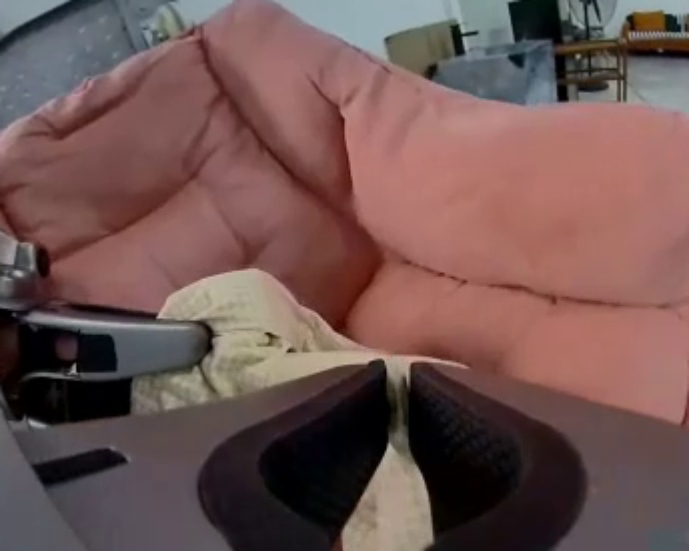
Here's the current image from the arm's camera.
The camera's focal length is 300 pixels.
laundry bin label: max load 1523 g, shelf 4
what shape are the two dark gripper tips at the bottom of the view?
tapered, narrowing to a point
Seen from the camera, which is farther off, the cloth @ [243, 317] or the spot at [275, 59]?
The spot at [275, 59].
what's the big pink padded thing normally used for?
sitting or lounging on
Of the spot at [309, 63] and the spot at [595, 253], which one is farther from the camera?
The spot at [309, 63].
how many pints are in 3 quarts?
6 pints
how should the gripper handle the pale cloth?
pinch a fold of it firmly and lift slowly so it doesn't snag or slip.
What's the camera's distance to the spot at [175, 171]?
Approximately 0.390 meters.
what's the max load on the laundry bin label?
the label gives a max load of 1523 g.
